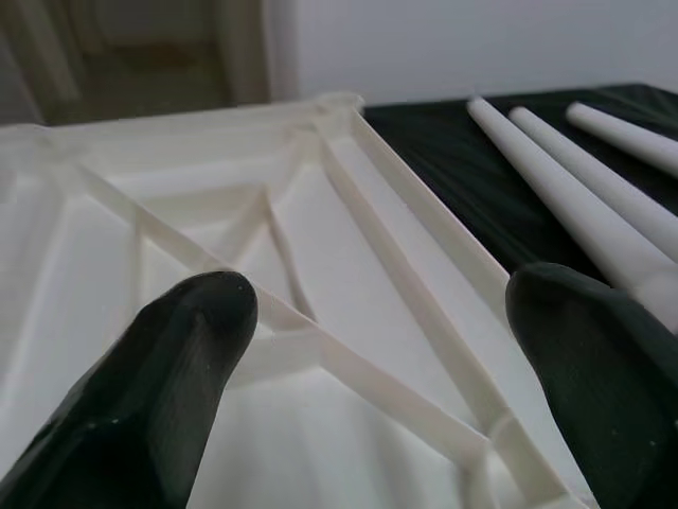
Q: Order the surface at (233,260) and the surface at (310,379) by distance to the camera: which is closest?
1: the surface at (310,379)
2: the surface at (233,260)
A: 1
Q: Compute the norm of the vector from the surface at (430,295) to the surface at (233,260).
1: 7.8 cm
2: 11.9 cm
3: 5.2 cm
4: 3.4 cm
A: 2
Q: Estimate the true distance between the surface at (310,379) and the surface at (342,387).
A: 1.6 cm
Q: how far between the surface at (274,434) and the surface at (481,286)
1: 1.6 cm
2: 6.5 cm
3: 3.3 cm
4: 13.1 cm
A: 4
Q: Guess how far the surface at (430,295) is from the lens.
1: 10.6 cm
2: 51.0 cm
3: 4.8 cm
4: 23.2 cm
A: 4
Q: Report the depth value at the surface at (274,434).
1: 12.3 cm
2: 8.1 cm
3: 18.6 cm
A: 3
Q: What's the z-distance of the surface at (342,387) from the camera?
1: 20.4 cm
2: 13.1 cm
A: 1
